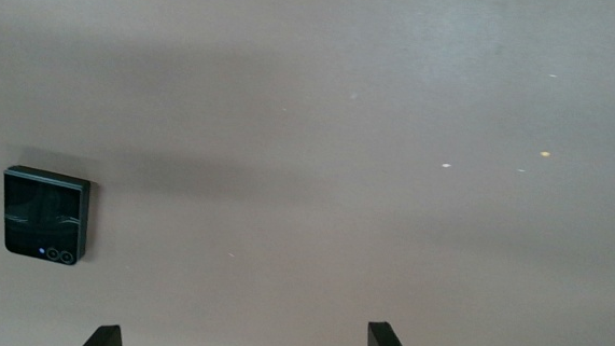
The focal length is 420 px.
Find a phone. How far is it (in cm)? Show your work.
Pixel: (47, 213)
Edges: (4, 211), (87, 219)
Size in the image = sqrt((87 - 4)**2 + (219 - 211)**2) = 83 px
True size ~ 7.5 cm
Distance from the camera = focal length * true size / size in the image = 420 * 7.5 / 83 = 38.0 cm
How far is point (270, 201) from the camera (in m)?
0.372
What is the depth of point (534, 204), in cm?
35.6
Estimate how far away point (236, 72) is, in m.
0.339
